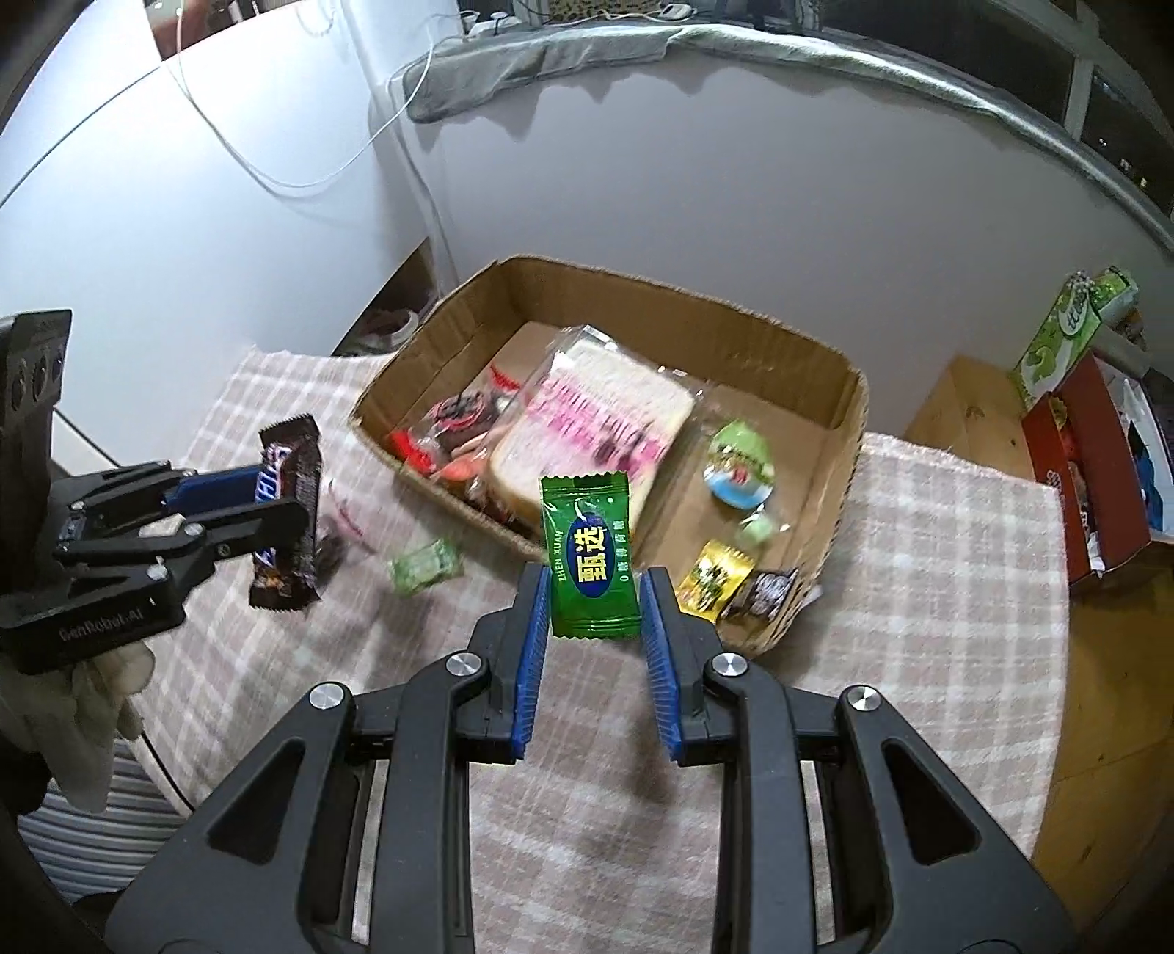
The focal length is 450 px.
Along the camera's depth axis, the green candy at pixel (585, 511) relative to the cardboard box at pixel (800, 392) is closer.
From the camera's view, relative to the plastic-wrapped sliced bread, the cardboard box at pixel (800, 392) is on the right.
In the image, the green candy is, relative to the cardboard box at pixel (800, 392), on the left.
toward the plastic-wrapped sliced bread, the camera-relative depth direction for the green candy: farther
